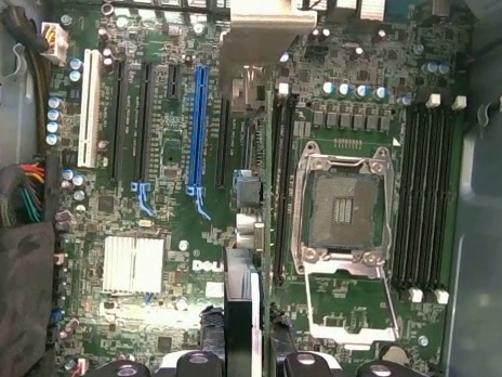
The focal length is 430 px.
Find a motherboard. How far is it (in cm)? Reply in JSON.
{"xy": [162, 165], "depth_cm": 32.6}
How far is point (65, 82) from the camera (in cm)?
32.0
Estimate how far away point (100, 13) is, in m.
0.320
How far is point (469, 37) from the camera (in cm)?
32.8
